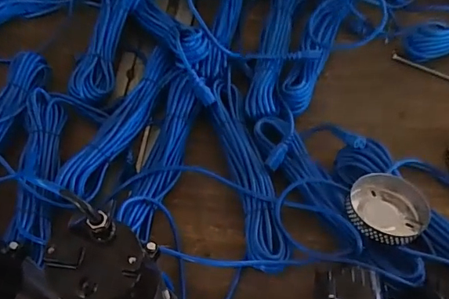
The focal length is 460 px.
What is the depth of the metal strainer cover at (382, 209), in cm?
63.4
